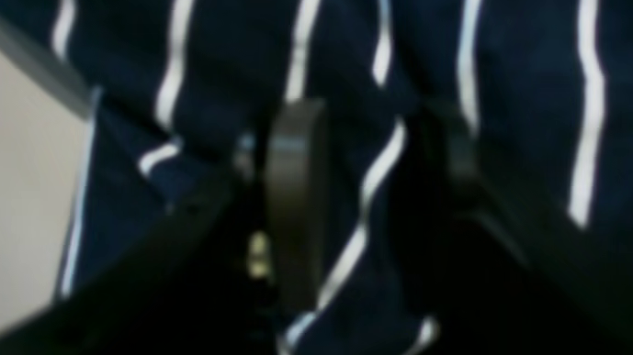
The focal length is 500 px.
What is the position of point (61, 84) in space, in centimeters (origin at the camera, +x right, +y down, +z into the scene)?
(-7.7, -2.8, 16.0)

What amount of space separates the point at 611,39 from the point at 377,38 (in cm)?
5.0

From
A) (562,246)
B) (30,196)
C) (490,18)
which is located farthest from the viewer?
(30,196)

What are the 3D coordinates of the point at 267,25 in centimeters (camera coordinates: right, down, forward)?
(-1.1, -3.6, 11.9)

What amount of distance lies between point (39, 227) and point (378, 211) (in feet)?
0.364

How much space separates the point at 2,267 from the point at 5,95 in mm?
54

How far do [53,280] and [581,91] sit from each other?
0.155 meters

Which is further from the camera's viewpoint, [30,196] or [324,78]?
[30,196]

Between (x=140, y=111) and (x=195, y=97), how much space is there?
16 mm

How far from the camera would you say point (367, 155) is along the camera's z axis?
0.114 m

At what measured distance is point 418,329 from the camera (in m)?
0.115

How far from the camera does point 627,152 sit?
0.095 m

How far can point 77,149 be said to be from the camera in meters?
0.159

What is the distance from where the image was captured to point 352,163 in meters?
0.115

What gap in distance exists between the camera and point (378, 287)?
0.116 m

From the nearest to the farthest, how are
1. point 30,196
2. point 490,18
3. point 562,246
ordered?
point 562,246 → point 490,18 → point 30,196

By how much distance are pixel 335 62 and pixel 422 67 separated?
2.0 cm

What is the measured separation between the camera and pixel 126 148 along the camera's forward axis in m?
0.133

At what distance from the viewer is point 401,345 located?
0.377 feet

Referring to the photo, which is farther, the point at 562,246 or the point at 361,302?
the point at 361,302

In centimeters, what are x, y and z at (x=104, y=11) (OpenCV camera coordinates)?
(-5.2, -4.1, 13.0)

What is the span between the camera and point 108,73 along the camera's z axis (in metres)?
0.131

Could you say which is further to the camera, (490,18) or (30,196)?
(30,196)
